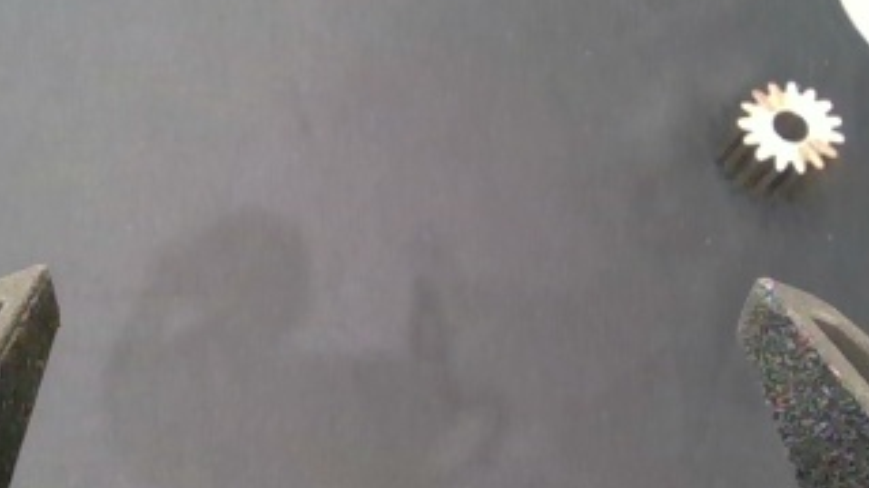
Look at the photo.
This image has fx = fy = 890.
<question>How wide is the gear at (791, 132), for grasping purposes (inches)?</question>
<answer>1.6 inches.</answer>
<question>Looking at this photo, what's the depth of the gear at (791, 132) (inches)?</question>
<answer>14.4 inches.</answer>
